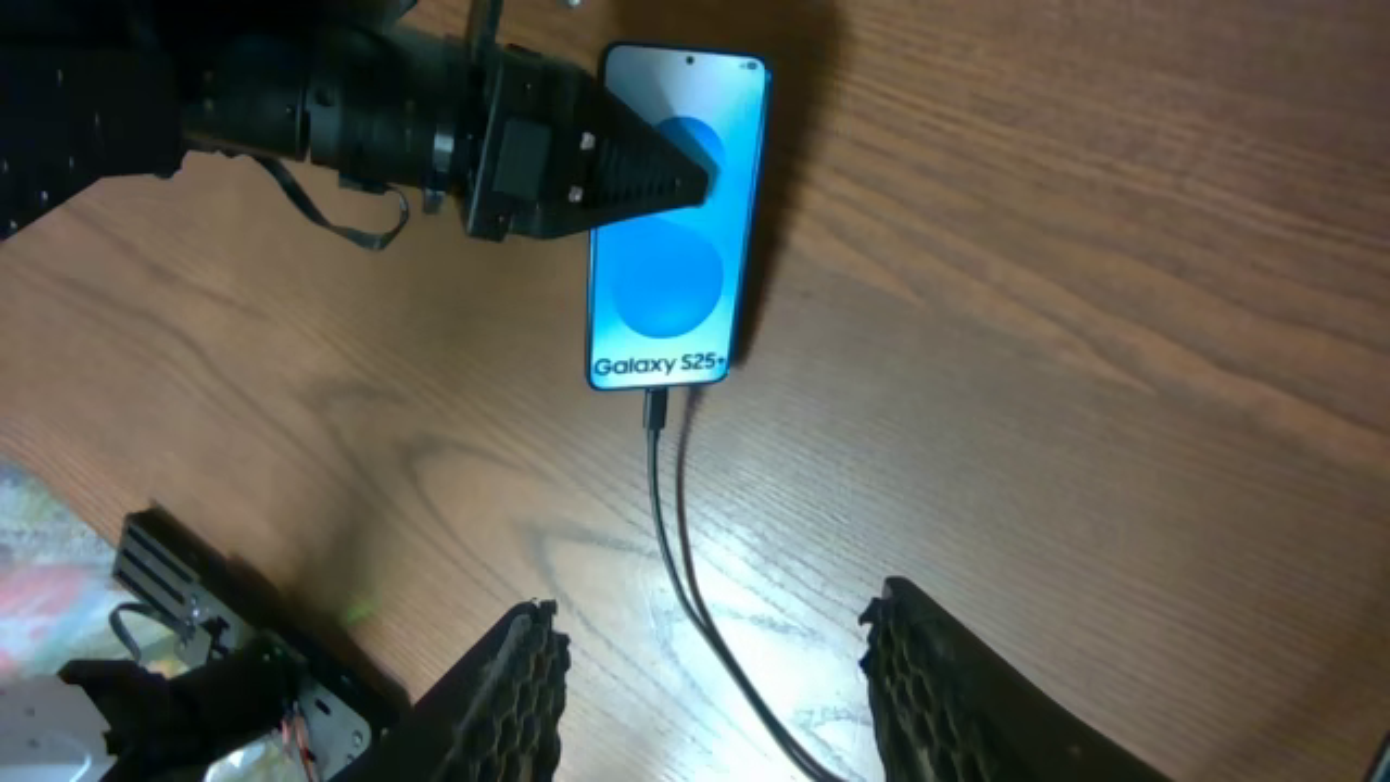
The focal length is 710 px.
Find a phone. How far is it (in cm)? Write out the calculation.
Location: (667, 259)
Endpoints: (668, 384), (687, 48)
Apparent size = √((687 - 668)² + (384 - 48)²) = 337 px
True size ≈ 15.5 cm
Distance = focal length × true size / apparent size = 710 × 15.5 / 337 = 32.7 cm
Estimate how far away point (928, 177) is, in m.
0.339
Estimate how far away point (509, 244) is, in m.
0.435
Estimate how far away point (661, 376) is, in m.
0.356
